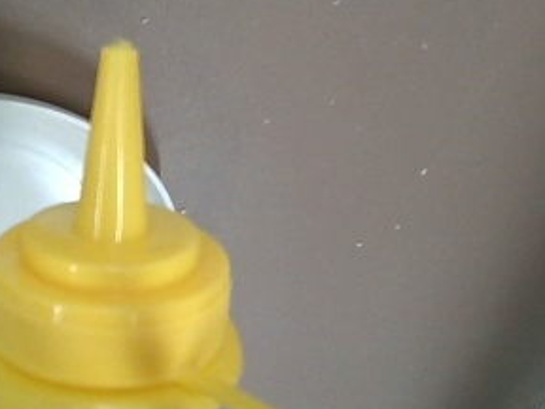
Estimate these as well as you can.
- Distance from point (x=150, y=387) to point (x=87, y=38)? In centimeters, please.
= 22.7
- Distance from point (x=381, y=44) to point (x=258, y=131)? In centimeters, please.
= 7.0
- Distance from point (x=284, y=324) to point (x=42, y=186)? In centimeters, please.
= 20.2
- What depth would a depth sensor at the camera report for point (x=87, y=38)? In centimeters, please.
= 29.9
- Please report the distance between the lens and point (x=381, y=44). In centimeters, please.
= 35.1
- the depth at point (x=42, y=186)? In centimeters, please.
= 33.6
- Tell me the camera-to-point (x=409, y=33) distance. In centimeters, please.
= 35.2
